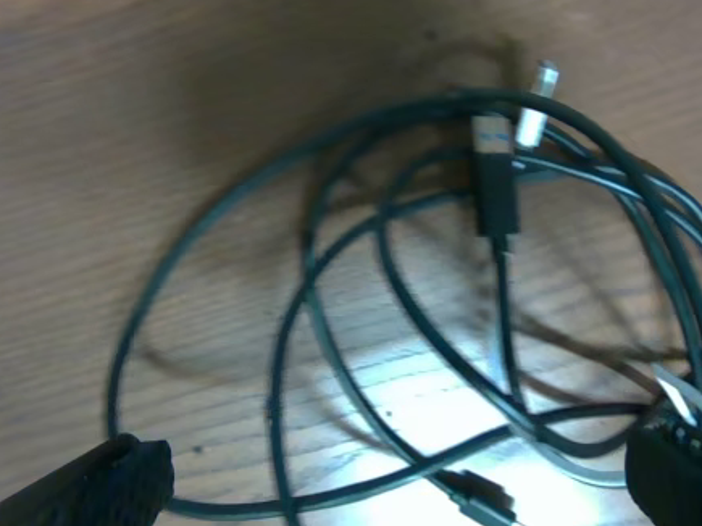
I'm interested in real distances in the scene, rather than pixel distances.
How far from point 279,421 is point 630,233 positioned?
5.94 inches

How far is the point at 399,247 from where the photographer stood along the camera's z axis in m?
0.193

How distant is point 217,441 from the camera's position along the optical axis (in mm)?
202

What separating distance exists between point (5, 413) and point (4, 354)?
23mm

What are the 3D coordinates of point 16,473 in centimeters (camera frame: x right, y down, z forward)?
(-12.4, 7.9, 20.4)

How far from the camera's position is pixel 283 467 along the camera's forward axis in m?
0.202

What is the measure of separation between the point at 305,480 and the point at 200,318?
7.4 cm

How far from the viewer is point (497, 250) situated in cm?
17.9

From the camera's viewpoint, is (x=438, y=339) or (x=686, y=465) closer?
(x=686, y=465)

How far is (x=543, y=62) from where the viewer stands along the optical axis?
0.185 m

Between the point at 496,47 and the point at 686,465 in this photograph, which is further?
the point at 496,47

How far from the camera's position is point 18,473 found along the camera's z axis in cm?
20.4

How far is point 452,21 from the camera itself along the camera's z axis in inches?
7.30

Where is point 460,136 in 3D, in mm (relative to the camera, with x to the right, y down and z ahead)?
(40, -46, 189)

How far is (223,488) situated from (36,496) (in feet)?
0.478

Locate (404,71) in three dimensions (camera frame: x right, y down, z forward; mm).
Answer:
(19, -68, 187)

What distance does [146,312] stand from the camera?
19.8 centimetres

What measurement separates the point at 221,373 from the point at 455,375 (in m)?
0.088

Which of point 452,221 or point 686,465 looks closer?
point 686,465

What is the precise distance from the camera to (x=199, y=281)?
19.6 cm

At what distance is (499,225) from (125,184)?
13.2 centimetres
